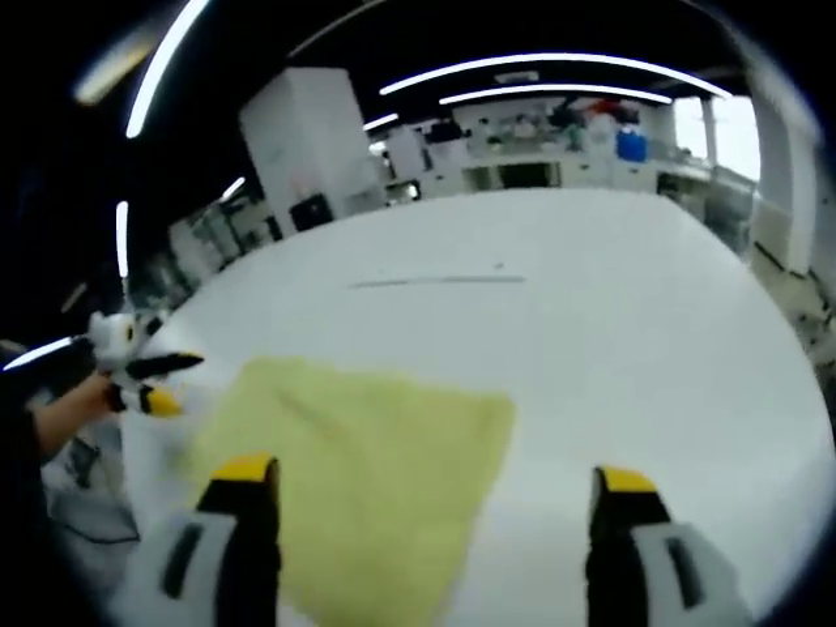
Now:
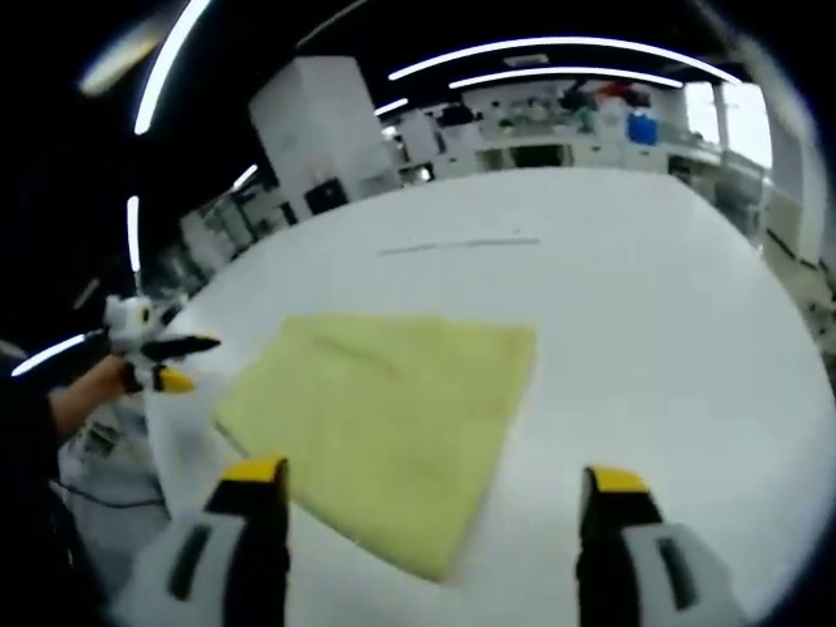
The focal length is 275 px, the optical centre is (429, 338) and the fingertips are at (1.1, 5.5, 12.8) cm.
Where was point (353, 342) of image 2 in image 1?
[317, 401]
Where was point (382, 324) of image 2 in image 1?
[347, 382]
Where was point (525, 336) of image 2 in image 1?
[502, 407]
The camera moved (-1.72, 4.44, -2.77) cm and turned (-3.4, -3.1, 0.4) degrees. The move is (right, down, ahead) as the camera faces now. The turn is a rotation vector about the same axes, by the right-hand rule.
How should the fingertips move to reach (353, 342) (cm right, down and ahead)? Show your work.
Same point in image 1: (317, 401)
Lens distortion: too large to triangulate
Depth ~ 30.3 cm
Right of the camera ~ -8.6 cm
Down from the camera ~ 0.5 cm
Offset = (right, down, depth) - fingertips = (-8.6, 0.5, 30.3) - (1.1, 5.5, 12.8) = (-9.7, -5.0, 17.5) cm
Would the fingertips close on that exact spot? no
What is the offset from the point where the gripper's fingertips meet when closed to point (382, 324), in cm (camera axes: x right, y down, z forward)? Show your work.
Same point in image 1: (347, 382)
Lens distortion: small
Without the rotation = (347, 382) rotated by (3.4, 3.1, -0.4) degrees = (364, 365)
Parallax in y = 365 - 324 = 41 px
Pixels from centre = 365 - 338 = 27 px
Depth = (focal length * move down - pixels from centre * move ahead) / parallax = (275 * 4.44 - 27 * (-2.77)) / 41 = (1221 - (-74.79)) / 41 = 1295.79 / 41 = 31.6 cm
Right of the camera = (x - centre x) * depth / focal length = (382 - 429) * 31.6 / 275 = -5.4 cm
Down from the camera = (y - centre y) * depth / focal length = (324 - 338) * 31.6 / 275 = -1.6 cm
Offset = (right, down, depth) - fingertips = (-5.4, -1.6, 31.6) - (1.1, 5.5, 12.8) = (-6.5, -7.1, 18.8) cm
Would the fingertips close on that exact spot? no
